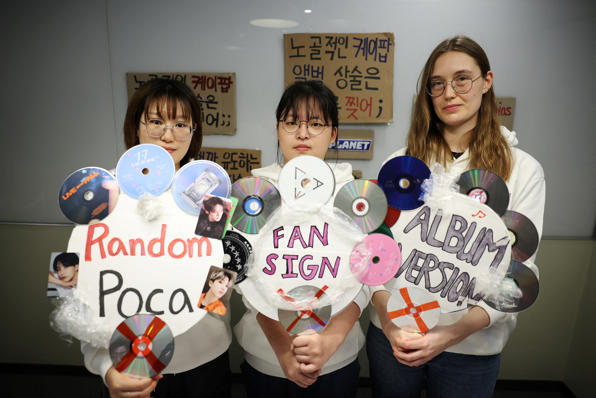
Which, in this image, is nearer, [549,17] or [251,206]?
[251,206]

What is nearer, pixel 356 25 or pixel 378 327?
pixel 378 327

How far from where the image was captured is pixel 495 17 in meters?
1.46

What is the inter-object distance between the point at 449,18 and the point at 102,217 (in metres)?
1.60

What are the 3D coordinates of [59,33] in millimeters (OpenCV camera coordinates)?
(-1124, -778, 1538)

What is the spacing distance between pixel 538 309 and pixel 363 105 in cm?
133

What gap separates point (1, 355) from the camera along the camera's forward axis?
5.74 feet

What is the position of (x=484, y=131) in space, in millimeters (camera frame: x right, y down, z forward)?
(506, -184, 886)

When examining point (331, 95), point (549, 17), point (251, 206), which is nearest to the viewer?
point (251, 206)

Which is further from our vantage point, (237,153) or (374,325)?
(237,153)

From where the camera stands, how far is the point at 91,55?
1.55m

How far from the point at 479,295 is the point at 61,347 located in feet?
6.68

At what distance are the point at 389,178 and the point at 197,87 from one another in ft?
3.93

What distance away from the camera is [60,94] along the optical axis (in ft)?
5.18

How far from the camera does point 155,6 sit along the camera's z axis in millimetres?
1497

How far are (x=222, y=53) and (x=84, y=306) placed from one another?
127cm

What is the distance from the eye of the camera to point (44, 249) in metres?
1.67

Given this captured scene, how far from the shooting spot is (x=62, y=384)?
1.71 meters

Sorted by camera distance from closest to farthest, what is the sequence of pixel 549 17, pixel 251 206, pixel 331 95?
pixel 251 206
pixel 331 95
pixel 549 17

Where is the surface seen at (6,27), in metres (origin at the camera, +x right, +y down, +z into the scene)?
(-1.36, -0.80, 1.53)

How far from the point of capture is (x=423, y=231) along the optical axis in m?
0.68

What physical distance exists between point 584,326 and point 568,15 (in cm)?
145

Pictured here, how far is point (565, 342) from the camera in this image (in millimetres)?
1656
